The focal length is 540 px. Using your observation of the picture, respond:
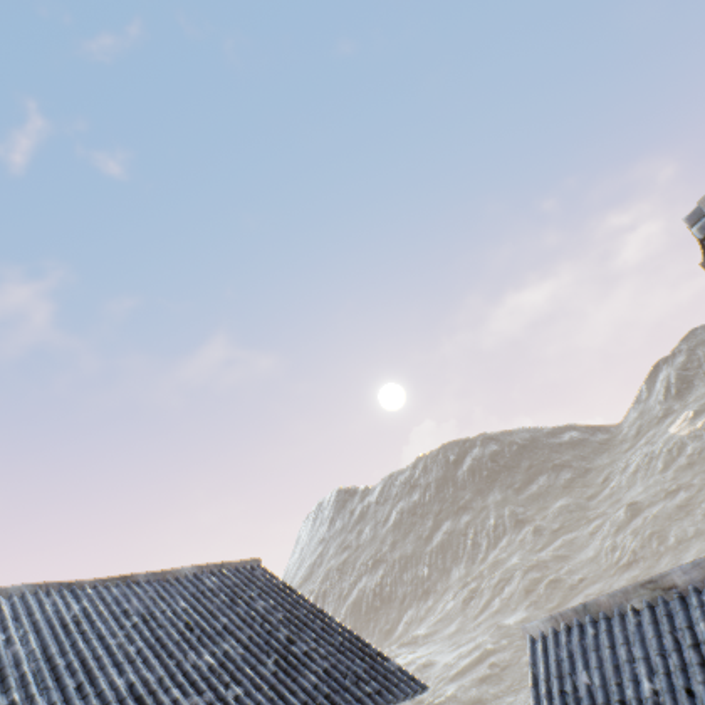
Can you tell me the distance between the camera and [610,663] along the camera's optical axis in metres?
6.62

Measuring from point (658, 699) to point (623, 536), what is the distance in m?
63.1

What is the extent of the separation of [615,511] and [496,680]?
35.8m

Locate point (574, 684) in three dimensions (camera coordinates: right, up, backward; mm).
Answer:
(2580, -3886, -6807)

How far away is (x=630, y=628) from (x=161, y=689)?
5.79 meters

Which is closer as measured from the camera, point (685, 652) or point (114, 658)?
point (685, 652)

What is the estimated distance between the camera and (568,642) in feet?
23.7

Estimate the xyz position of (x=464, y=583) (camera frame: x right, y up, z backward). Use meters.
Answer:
(15.36, -32.50, -79.91)

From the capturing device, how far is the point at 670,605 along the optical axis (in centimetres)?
658

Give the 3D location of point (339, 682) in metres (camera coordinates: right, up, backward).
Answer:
(-0.23, -4.61, -7.87)

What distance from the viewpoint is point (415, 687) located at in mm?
8100

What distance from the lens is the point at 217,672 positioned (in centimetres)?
750

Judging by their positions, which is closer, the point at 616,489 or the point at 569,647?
the point at 569,647

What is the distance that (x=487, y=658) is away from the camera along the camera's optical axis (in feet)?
159

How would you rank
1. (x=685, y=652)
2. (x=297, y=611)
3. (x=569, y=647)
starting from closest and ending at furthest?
(x=685, y=652), (x=569, y=647), (x=297, y=611)

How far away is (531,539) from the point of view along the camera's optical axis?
78162 mm

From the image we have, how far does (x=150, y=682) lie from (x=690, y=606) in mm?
6489

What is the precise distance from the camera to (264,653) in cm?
825

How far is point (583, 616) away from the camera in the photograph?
23.9 ft

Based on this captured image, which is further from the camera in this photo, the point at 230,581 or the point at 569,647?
the point at 230,581

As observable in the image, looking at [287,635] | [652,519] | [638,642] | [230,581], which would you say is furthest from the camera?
[652,519]

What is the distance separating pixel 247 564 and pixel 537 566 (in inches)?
2483

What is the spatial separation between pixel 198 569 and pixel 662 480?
72.1 metres
